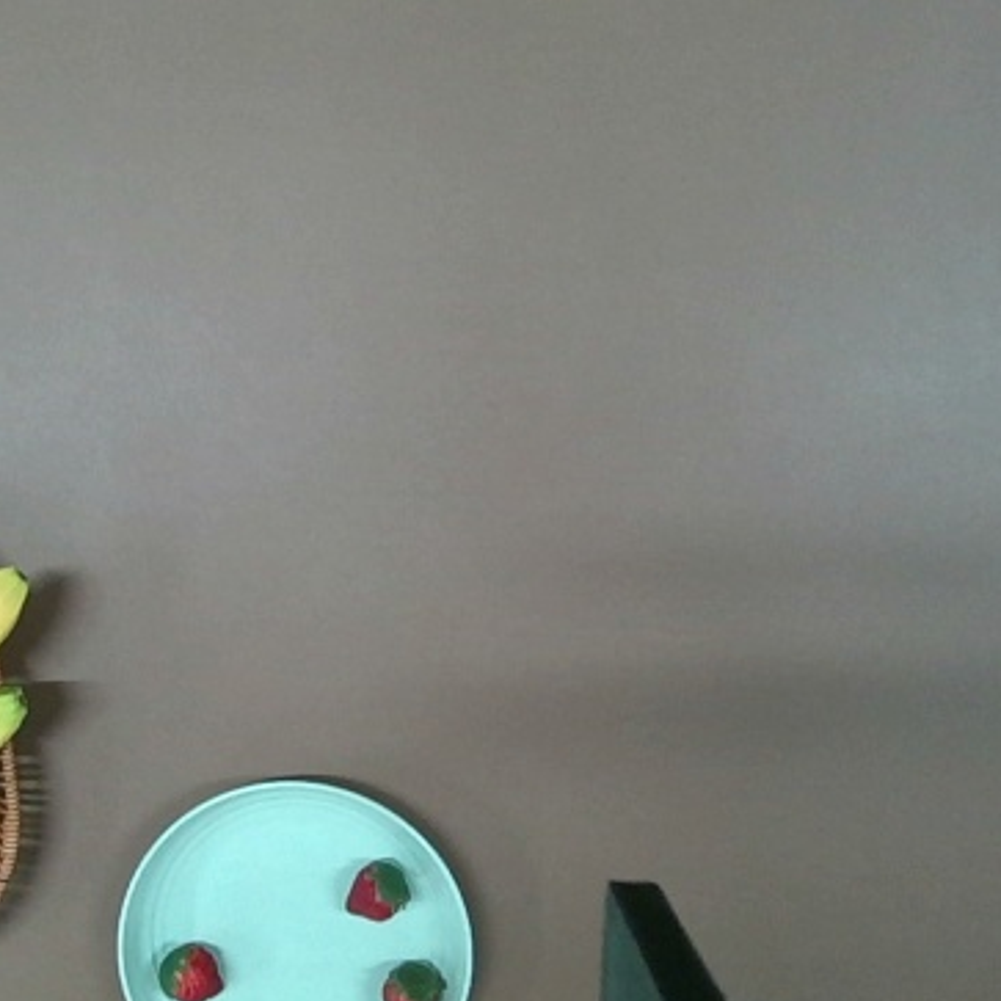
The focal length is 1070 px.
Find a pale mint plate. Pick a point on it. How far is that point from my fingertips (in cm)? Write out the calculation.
Where the fingertips would meet: at (291, 942), depth ≈ 16.4 cm
Pale mint plate: at (249, 872), depth ≈ 61.3 cm
Forward = object depth - fingertip depth = 61.3 - 16.4 = 44.9 cm
Right of the fingertips ≈ -5.2 cm
Down from the fingertips ≈ 13.0 cm
Straight-line distance = √(forward² + right² + down²) = √(44.9² + (-5.2)² + 13.0²) = 47.0 cm
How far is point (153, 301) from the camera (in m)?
0.594
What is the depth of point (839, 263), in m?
0.576
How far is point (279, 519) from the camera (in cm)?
60.1
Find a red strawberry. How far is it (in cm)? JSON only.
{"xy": [379, 897], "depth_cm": 58.7}
